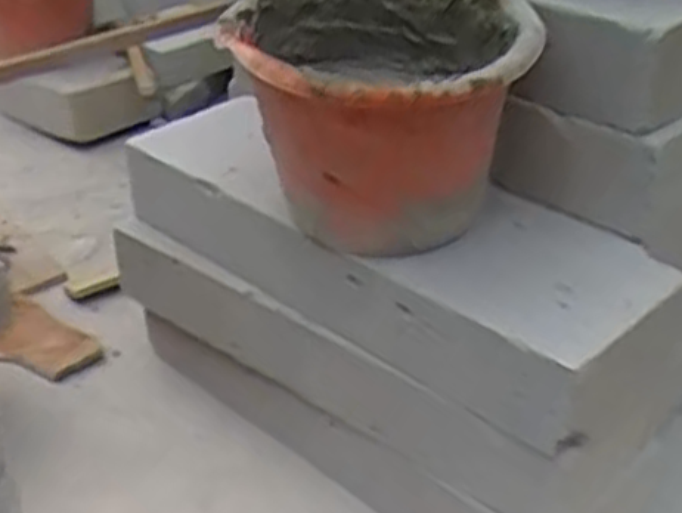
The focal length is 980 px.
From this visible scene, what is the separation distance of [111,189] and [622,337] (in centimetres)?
108.4

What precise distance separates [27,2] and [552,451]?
151.3 cm

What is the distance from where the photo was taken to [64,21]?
1931mm

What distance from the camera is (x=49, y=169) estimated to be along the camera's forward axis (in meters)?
1.791

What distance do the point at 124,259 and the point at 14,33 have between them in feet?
3.060

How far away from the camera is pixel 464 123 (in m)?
0.783

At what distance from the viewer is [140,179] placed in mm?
1153

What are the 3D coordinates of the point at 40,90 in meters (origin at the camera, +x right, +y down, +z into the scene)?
(-0.575, -0.316, 1.857)

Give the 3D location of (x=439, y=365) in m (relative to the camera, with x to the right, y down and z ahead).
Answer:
(0.090, 0.100, 0.907)

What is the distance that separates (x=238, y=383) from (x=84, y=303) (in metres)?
0.350

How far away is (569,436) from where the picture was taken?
2.708ft

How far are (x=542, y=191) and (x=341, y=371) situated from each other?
27.9cm

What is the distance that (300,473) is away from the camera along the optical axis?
1.108m

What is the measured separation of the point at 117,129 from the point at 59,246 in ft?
1.217

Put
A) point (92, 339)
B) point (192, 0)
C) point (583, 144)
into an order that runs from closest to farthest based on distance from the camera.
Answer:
point (583, 144), point (92, 339), point (192, 0)

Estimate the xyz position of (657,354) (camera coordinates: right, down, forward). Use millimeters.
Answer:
(289, 89, 902)

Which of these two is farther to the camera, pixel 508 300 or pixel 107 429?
pixel 107 429

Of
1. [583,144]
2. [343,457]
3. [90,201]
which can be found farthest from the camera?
[90,201]

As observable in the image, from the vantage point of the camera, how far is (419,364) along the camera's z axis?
926mm

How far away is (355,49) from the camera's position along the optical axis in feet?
3.348

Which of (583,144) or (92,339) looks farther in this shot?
(92,339)

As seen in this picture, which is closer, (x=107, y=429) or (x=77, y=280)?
(x=107, y=429)

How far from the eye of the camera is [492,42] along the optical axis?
914mm
